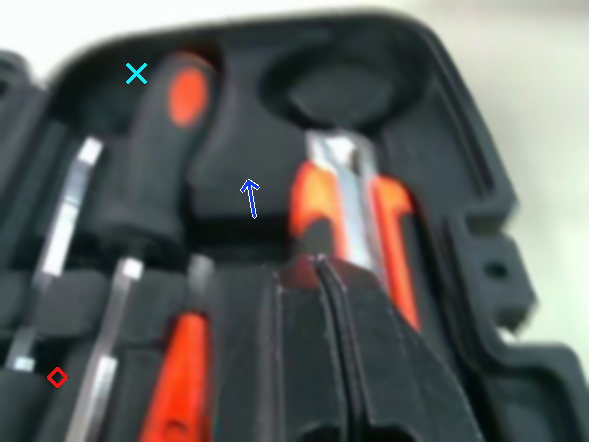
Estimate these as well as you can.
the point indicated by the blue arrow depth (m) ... 0.155
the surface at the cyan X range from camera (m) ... 0.211
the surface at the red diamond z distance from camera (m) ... 0.121
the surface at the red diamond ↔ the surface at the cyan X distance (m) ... 0.131
